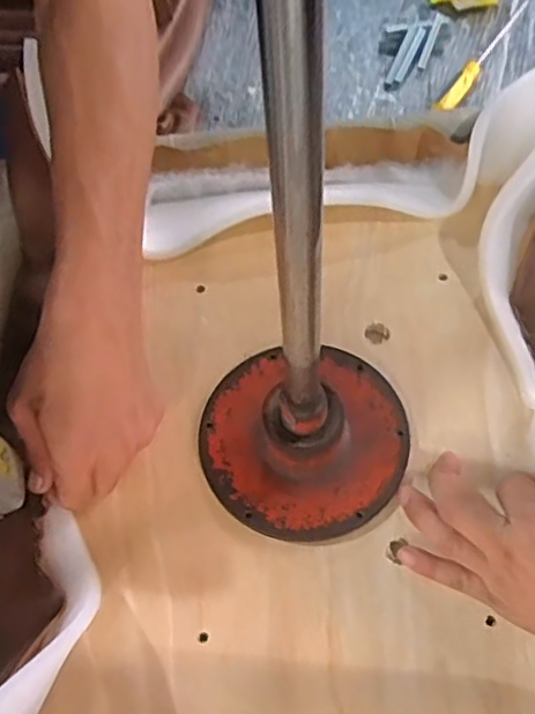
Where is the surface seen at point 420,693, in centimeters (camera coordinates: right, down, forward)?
(9.9, 21.9, 39.6)

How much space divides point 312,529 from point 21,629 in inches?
7.87

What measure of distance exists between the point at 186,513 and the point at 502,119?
0.40 m

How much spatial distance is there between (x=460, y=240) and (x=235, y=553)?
1.028ft

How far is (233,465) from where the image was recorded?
46.0 centimetres

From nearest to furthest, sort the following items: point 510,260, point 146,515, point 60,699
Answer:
point 60,699, point 146,515, point 510,260

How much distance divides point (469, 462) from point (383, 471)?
0.07 meters

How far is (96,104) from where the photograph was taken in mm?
423

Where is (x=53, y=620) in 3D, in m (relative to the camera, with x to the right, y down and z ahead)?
(-0.135, 0.167, 0.406)

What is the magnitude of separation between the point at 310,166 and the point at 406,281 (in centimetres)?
30.9

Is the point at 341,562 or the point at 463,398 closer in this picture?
the point at 341,562

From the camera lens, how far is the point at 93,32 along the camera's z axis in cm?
42.4

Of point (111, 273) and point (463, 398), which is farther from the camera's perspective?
point (463, 398)

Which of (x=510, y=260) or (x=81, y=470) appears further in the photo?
(x=510, y=260)

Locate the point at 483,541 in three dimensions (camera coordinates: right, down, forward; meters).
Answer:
(0.134, 0.114, 0.392)

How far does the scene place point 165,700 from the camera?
40.2 cm

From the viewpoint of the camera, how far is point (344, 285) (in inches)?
21.18

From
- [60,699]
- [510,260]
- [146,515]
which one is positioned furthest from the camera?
[510,260]

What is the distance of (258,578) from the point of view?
1.421 feet

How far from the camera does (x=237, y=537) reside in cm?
44.5

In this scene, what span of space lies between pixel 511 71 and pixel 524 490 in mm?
894

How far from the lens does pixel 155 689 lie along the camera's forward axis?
0.41m

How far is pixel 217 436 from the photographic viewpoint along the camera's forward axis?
471 mm
